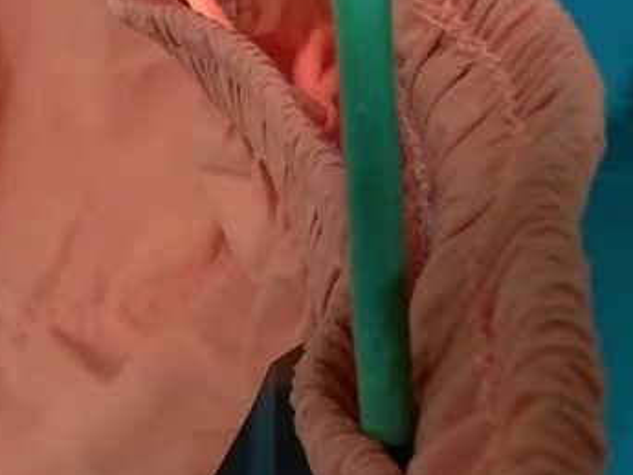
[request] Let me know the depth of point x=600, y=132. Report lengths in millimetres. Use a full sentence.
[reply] Point x=600, y=132 is at a depth of 74 millimetres.
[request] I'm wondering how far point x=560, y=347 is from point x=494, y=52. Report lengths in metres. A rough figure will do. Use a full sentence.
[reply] Between point x=494, y=52 and point x=560, y=347, the distance is 0.04 metres.
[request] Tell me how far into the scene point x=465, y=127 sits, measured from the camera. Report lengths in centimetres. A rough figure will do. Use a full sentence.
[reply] Looking through the camera, point x=465, y=127 is about 8 centimetres away.
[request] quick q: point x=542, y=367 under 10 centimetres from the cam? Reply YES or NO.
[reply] YES
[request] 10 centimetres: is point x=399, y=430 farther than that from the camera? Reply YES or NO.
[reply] NO
